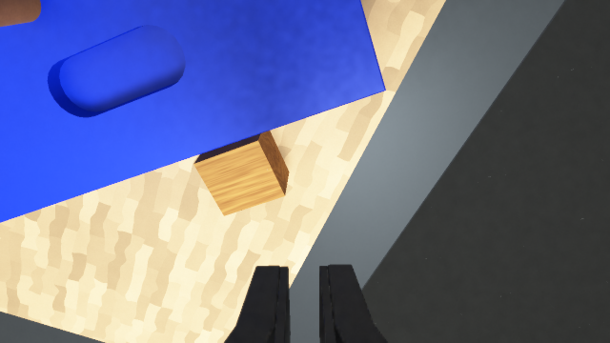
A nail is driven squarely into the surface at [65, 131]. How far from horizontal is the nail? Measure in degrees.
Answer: 90°
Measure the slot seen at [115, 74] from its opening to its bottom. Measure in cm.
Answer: 0.7 centimetres
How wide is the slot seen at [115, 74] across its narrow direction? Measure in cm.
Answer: 2.2 centimetres
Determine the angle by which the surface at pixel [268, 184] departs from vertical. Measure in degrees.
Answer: 90°
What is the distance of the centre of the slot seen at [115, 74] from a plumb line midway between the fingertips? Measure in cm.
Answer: 8.7 centimetres
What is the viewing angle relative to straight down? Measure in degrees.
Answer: 27°
